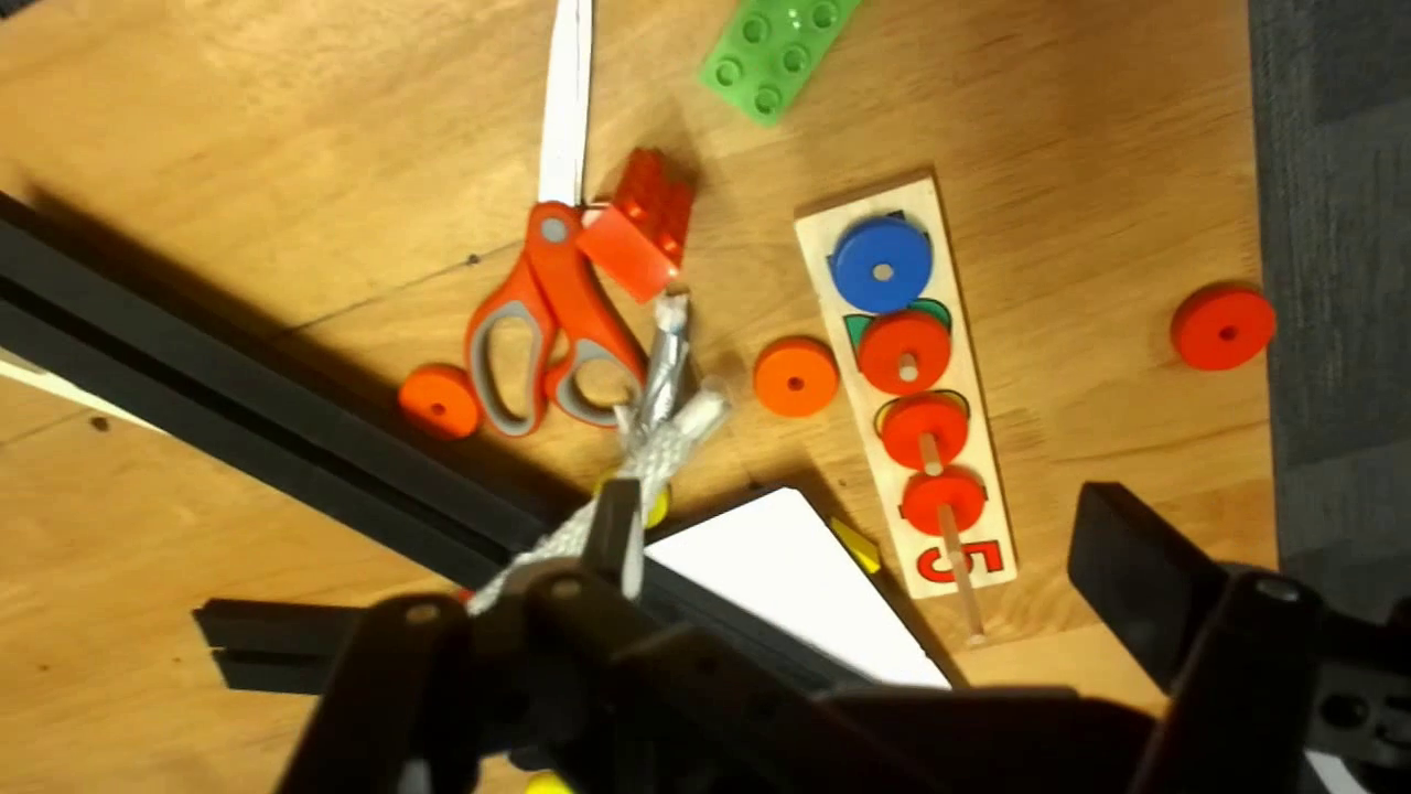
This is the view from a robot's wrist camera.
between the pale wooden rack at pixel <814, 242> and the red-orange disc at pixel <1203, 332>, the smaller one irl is the red-orange disc.
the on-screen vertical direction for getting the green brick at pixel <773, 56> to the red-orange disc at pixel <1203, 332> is down
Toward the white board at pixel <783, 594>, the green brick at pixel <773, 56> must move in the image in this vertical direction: down.
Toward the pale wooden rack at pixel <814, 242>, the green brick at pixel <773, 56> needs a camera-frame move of 2.0 cm right, 5.2 cm down and 5.1 cm forward.
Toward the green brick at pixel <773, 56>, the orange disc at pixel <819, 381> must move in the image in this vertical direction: up.
